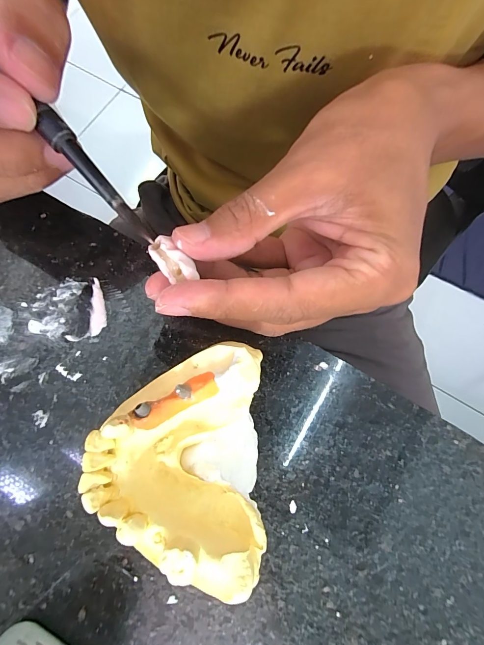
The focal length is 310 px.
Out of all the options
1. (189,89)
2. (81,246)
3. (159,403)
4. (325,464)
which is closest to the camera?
(159,403)

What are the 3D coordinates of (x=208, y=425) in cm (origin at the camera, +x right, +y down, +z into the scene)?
(-1.2, 3.7, 11.0)

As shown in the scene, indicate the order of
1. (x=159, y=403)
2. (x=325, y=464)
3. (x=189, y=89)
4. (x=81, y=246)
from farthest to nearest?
1. (x=189, y=89)
2. (x=81, y=246)
3. (x=325, y=464)
4. (x=159, y=403)

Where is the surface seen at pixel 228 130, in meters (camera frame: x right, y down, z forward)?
(-0.011, -0.152, 0.245)

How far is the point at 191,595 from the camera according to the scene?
11.4 cm

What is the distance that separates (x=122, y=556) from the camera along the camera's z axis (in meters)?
0.117

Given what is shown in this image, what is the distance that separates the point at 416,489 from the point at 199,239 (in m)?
0.128

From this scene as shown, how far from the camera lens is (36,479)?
0.123 meters

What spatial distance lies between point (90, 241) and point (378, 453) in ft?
0.527

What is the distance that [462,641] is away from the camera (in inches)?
4.32

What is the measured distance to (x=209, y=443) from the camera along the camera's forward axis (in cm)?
11.0

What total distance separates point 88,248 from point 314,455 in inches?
5.48

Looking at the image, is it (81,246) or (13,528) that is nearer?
(13,528)

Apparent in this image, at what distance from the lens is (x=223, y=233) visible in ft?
0.364

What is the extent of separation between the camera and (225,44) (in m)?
0.185

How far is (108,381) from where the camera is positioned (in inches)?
5.26

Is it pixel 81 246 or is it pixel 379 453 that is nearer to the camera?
pixel 379 453

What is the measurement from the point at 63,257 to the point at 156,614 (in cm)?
15.2

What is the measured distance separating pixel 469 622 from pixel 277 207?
0.541 feet

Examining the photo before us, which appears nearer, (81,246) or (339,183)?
(339,183)

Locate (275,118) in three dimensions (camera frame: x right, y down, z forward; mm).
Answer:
(23, -141, 213)

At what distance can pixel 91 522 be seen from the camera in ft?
0.392

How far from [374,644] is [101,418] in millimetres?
131
